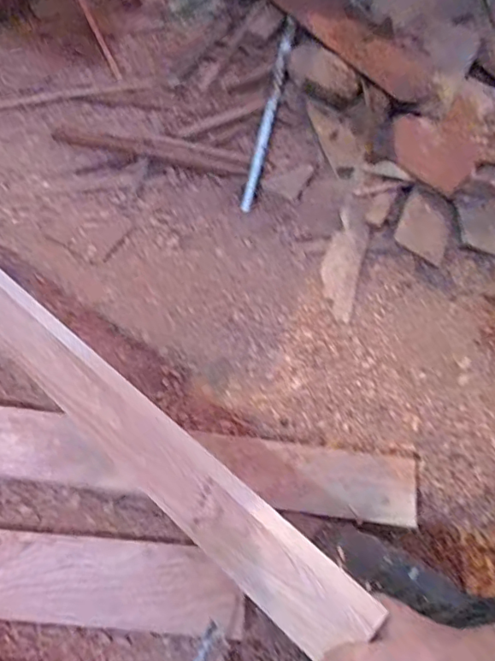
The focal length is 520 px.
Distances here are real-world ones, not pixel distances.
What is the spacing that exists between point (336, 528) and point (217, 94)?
878mm

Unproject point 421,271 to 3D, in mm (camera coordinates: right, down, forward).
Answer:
(328, -111, 971)

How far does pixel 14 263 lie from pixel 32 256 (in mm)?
36

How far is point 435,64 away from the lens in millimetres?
1051

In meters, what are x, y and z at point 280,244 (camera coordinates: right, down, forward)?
(0.065, -0.168, 1.001)

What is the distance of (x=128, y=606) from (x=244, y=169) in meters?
0.797

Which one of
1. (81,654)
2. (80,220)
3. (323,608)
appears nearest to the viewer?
(323,608)

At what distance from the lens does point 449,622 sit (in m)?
0.560

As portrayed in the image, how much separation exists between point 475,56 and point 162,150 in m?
0.676

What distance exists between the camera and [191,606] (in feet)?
2.282

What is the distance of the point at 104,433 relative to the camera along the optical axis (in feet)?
2.303

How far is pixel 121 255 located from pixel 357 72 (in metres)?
0.578

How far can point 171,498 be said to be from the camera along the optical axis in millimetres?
638

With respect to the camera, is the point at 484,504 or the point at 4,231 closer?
the point at 484,504

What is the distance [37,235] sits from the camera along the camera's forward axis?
97.6 centimetres

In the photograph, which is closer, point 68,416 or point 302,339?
point 68,416

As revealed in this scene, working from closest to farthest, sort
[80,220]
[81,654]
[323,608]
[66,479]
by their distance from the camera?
1. [323,608]
2. [81,654]
3. [66,479]
4. [80,220]

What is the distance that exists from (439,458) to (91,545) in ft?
1.797

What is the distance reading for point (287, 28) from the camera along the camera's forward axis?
3.561 ft

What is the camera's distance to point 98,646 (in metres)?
0.673

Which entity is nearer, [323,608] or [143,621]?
[323,608]

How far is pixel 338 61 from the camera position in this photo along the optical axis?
100.7cm

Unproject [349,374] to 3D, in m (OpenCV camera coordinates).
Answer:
(0.175, 0.075, 0.885)
